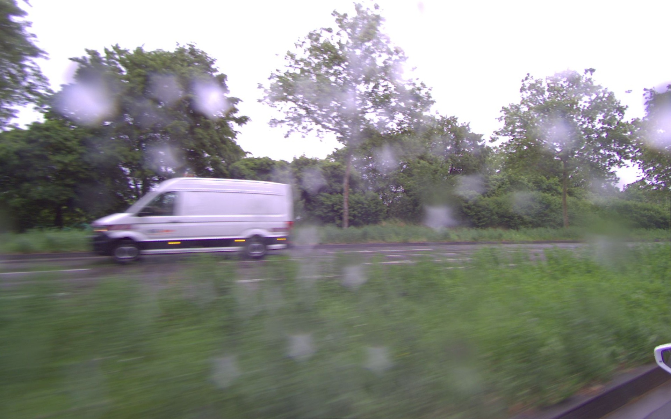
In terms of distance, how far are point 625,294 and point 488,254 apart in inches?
124

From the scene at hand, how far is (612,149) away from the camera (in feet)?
72.7

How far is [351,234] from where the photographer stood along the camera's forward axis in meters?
16.2

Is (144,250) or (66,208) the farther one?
(66,208)

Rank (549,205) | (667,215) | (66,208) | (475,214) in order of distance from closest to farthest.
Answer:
(66,208) → (475,214) → (549,205) → (667,215)

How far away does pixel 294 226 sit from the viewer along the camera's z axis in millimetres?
11811

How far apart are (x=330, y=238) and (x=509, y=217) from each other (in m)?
21.8

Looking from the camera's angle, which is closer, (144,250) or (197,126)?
(144,250)

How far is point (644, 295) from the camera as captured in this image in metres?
4.93

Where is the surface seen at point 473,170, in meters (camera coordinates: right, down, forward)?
(14.31, -4.22, 36.50)

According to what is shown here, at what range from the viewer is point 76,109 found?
22.6 metres

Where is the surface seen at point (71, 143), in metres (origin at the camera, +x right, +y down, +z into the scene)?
(-14.27, -3.53, 18.44)

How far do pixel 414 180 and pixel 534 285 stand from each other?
22.6 metres

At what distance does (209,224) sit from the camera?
10633mm

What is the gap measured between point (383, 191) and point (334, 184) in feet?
22.5

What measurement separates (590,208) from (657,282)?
4014 centimetres

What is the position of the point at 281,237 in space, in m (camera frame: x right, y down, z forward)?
(-1.90, 0.85, 11.67)

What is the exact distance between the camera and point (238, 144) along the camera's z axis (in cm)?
2773

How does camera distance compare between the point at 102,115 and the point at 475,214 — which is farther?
the point at 475,214

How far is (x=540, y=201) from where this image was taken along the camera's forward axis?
108ft

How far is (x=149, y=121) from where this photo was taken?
20.1 metres

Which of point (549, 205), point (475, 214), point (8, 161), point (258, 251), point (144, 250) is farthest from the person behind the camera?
point (549, 205)

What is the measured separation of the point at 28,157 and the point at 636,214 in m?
51.4
